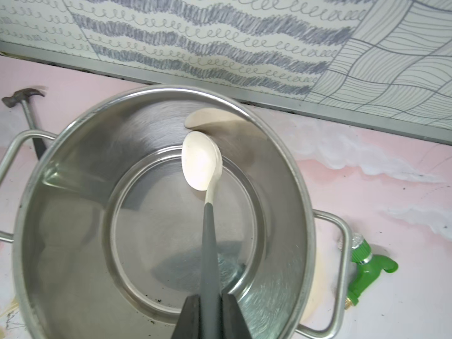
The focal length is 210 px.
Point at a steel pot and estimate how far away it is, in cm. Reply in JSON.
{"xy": [108, 229], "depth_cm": 34.3}
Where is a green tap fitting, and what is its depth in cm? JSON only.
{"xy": [371, 263], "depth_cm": 32.0}
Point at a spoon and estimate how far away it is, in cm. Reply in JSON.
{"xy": [201, 155], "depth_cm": 29.5}
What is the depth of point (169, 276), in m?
0.34
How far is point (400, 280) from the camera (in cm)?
33.8
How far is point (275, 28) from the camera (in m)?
0.29
